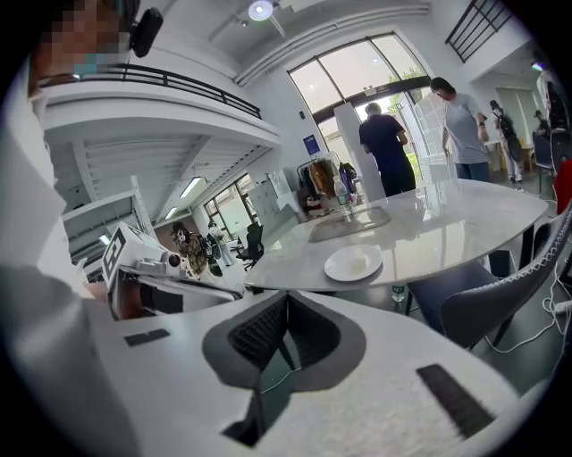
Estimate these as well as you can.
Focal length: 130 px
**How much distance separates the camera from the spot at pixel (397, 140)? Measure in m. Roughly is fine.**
0.97 m

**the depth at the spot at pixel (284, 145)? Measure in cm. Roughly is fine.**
332 cm

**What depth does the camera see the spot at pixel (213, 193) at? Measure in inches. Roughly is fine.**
189 in

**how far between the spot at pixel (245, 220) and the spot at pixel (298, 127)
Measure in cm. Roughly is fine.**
353 cm

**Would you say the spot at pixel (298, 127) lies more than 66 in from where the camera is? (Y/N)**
Y

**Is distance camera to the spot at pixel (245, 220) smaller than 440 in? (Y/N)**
Y

